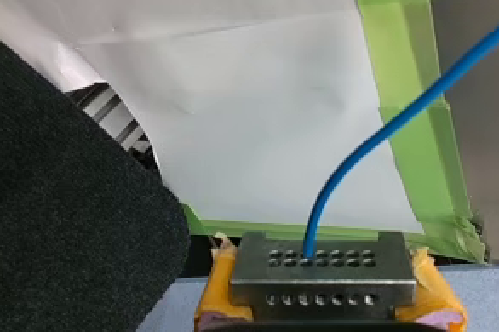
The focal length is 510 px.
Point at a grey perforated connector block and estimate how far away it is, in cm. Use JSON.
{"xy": [348, 285], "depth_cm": 12.0}
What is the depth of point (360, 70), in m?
0.31
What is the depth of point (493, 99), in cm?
28.9
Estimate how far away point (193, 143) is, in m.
0.45
